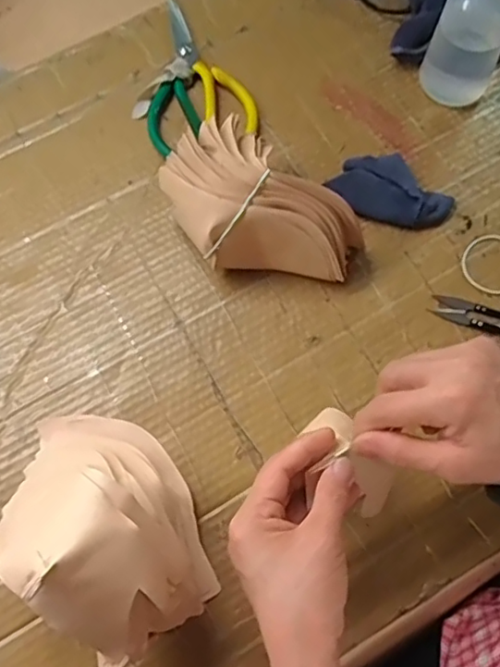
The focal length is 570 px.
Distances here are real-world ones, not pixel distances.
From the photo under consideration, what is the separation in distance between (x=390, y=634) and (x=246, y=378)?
220 mm

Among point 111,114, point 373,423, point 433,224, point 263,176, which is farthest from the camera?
point 111,114

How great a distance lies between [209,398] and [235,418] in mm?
27

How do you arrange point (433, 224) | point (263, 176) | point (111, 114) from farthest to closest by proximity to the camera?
point (111, 114)
point (433, 224)
point (263, 176)

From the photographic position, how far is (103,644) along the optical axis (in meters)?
0.32

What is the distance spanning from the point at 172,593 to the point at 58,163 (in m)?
0.40

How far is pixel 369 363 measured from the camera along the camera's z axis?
469 mm

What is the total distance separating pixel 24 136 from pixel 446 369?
17.94 inches

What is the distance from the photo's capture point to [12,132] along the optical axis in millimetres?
565

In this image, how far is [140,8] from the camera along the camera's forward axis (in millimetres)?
634

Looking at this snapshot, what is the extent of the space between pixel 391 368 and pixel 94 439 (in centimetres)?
22.1

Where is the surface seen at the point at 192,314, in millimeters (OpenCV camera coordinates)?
(-48, -15, 489)

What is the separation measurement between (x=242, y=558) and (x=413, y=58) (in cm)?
50.9

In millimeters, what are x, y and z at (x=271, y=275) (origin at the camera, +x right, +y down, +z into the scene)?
(19, -49, 500)

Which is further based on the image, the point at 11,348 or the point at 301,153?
the point at 301,153

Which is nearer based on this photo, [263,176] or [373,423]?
[373,423]

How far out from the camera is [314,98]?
57.4 cm

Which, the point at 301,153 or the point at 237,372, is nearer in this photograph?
the point at 237,372

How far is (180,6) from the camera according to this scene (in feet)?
2.02

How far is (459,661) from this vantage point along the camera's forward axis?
380 millimetres

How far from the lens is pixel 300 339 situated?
0.48m

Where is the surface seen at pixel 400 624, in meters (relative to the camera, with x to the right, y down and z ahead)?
(0.109, 0.210, 0.391)

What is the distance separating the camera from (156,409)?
458mm
